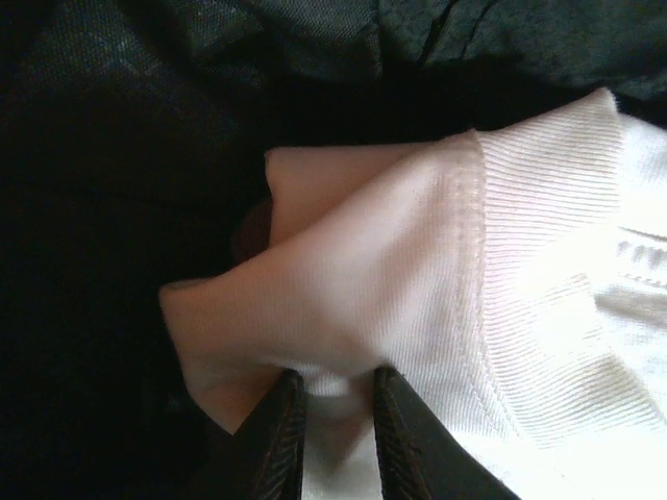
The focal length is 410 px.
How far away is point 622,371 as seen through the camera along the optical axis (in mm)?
86

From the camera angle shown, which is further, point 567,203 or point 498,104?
point 498,104

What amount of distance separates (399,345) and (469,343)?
13 mm

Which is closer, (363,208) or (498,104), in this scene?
(363,208)

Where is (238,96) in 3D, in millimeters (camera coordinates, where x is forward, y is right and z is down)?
(85, -20, -32)

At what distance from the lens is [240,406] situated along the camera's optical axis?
8.6 cm

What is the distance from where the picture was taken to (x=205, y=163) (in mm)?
82

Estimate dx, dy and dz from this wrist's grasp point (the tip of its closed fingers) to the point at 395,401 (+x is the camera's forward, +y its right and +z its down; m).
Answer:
(-0.022, 0.009, -0.005)

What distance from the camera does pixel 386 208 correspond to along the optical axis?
0.072 metres

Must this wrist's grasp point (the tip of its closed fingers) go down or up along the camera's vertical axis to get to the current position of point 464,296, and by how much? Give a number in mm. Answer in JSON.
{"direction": "up", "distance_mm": 24}

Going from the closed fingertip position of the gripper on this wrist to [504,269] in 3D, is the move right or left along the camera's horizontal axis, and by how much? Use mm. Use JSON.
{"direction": "right", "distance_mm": 31}

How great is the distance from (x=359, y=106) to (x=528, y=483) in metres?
0.094

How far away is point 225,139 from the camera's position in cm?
8.3

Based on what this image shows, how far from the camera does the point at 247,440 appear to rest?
0.061m

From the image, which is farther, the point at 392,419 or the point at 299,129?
the point at 299,129

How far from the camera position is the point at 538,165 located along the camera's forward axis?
3.13 inches

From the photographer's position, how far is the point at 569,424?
0.086m

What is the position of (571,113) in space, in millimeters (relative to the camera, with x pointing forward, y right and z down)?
(86, 51, -29)

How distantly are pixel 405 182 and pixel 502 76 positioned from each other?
51 millimetres

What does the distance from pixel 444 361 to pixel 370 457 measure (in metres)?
0.027

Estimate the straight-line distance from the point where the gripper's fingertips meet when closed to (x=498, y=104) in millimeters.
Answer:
79

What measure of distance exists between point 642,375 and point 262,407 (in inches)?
3.21

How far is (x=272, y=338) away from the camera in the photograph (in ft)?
0.260

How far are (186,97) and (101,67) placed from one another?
0.049 ft

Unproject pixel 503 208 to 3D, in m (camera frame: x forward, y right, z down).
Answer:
(0.075, 0.031, -0.007)
